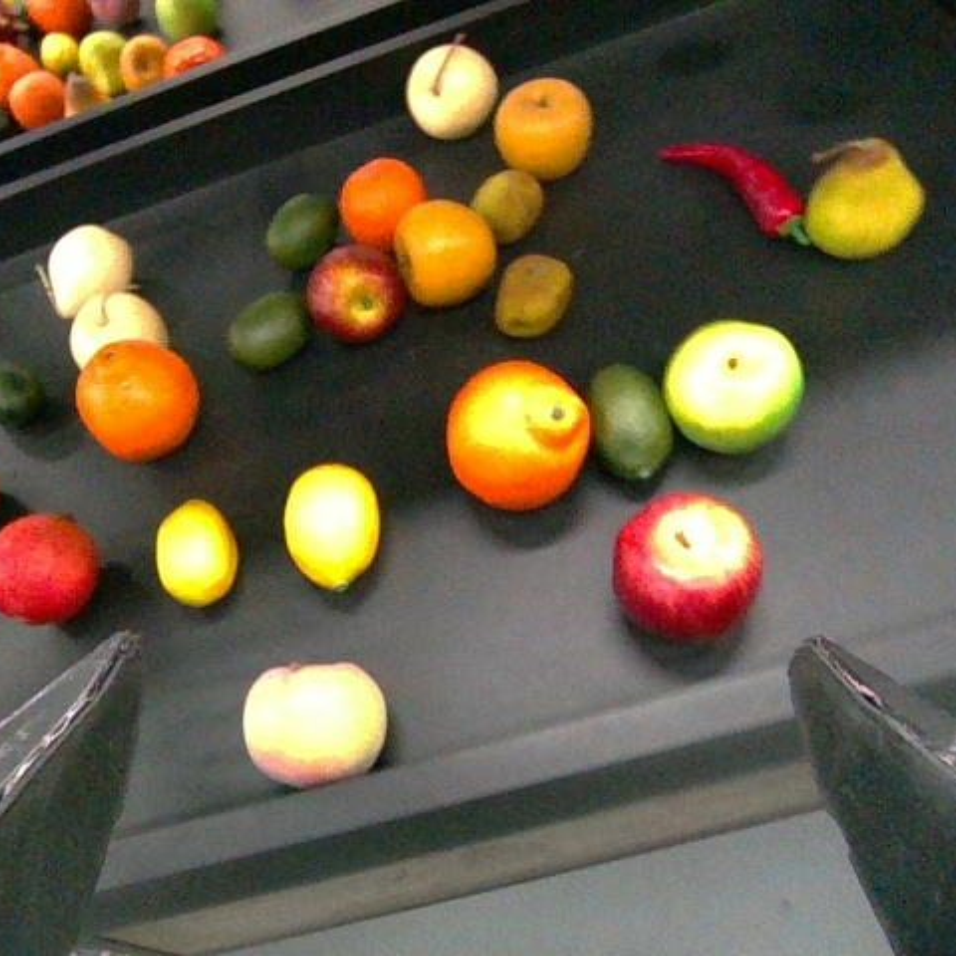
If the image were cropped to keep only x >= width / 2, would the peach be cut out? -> yes
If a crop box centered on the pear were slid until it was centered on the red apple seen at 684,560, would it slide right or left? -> left
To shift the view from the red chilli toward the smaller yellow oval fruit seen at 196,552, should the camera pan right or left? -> left
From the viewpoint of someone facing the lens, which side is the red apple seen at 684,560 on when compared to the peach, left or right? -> left
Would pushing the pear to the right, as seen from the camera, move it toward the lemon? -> no
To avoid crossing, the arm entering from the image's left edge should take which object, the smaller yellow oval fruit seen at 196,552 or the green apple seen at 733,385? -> the smaller yellow oval fruit
